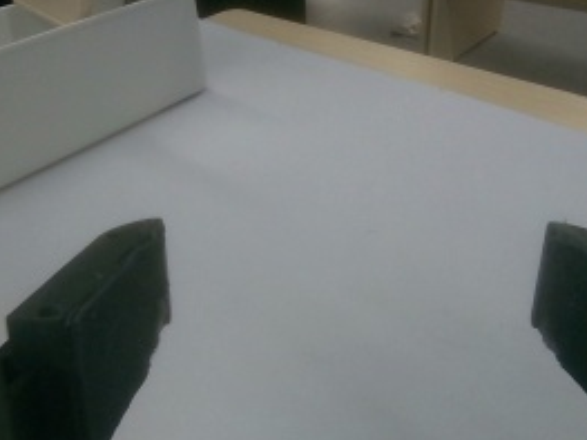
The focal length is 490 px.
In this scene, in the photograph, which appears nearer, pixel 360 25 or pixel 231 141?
pixel 231 141

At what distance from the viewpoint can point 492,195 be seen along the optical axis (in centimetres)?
31.0

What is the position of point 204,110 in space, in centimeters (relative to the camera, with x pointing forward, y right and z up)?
(42.5, -7.8, 9.6)

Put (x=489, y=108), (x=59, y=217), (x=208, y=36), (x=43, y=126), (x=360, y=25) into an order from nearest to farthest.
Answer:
(x=59, y=217) → (x=43, y=126) → (x=489, y=108) → (x=208, y=36) → (x=360, y=25)

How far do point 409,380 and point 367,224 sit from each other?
107 millimetres

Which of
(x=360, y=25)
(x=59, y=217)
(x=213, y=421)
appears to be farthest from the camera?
(x=360, y=25)

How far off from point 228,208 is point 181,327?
0.094 metres

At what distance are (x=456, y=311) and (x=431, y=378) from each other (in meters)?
0.042

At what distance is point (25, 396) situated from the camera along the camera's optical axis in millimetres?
64

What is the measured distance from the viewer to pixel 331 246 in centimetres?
28.9

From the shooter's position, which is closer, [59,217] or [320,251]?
[320,251]

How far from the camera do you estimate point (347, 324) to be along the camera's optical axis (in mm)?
246

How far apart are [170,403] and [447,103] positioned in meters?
0.314

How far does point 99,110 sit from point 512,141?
31.6cm

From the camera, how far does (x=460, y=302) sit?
9.81 inches

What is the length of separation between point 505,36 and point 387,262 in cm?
224.6

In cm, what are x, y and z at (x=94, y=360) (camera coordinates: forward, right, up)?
(6.9, -2.8, -2.0)

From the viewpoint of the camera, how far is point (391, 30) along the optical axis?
7.617 feet

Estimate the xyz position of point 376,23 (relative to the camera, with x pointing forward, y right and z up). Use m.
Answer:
(2.406, 0.417, 0.988)

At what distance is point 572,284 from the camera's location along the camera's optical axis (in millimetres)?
84

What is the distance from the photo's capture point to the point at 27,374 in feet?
0.213

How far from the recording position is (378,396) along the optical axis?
21.6 cm

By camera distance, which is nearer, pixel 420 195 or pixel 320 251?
pixel 320 251
